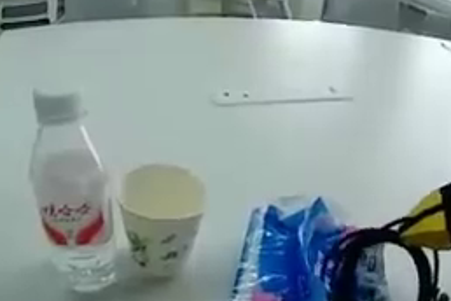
Compared with the thin pale strip at pixel (282, 97), does the paper cup at pixel (159, 219) need the focus ring turned more toward minimum focus?
Answer:
Yes
If I drag the paper cup at pixel (159, 219) straight away from the thin pale strip at pixel (282, 97), which way does it move in the image, left or right?
Answer:
Left
If you swept your eyes up from the bottom edge of the picture, which of the thin pale strip at pixel (282, 97) or the paper cup at pixel (159, 219) would you come to first?
Answer:
The paper cup
Using pixel coordinates with the origin at the top-left corner, does the blue soft pack at pixel (282, 258) have a larger x value than the paper cup at pixel (159, 219)?
Answer:
Yes
If y increases upward from the bottom of the image, is the y of the paper cup at pixel (159, 219) minus the y of the thin pale strip at pixel (282, 97) negative or positive?
Answer:
Negative
